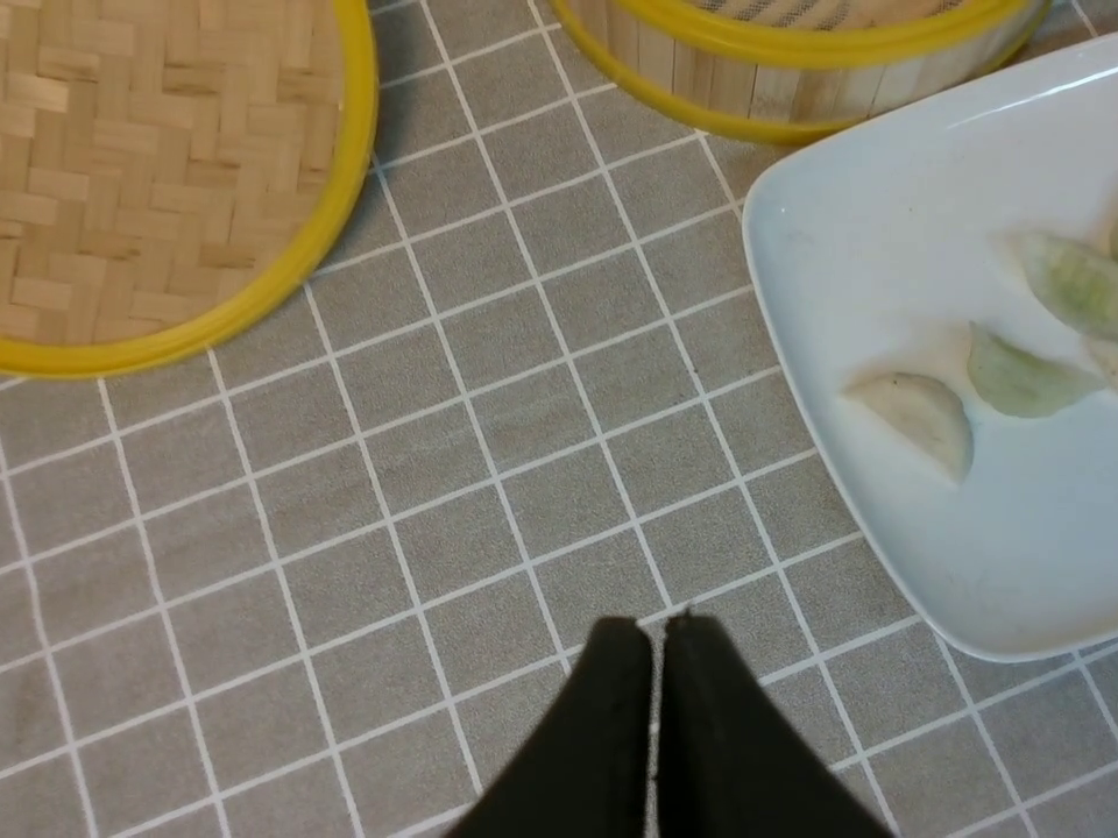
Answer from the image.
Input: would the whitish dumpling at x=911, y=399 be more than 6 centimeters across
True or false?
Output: false
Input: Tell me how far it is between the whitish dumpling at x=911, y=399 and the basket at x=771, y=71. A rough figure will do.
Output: Straight line: 15 centimeters.
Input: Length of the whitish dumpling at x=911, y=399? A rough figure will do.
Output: Around 5 centimeters, longest side.
